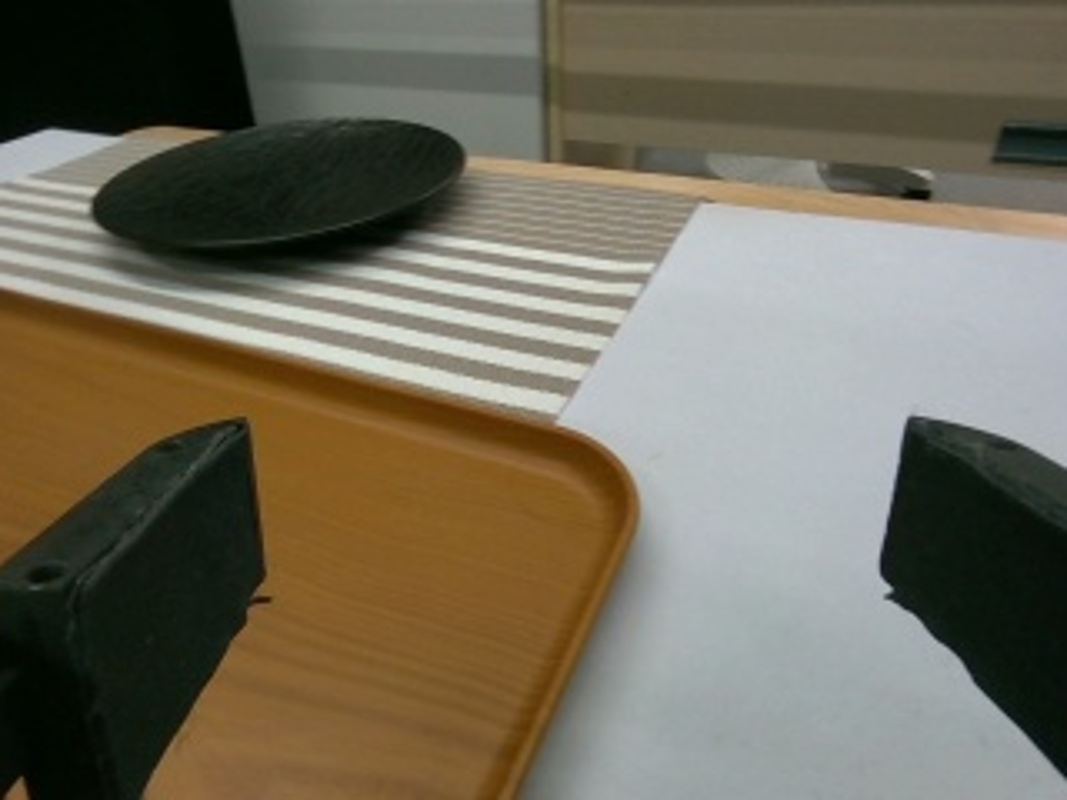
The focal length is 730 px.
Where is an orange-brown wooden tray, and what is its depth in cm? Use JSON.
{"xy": [448, 511], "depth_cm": 21.3}
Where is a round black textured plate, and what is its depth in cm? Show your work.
Pixel: (291, 181)
Opposite edges: (93, 210), (463, 158)
Apparent size = √((463 − 93)² + (210 − 158)²) = 374 px
True size ≈ 20.2 cm
Depth = focal length × true size / apparent size = 730 × 20.2 / 374 = 39.4 cm
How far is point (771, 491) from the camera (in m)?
0.218
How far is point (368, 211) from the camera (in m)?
0.380
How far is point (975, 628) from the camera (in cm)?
8.3
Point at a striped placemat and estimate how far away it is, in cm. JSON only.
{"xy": [471, 308], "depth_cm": 31.8}
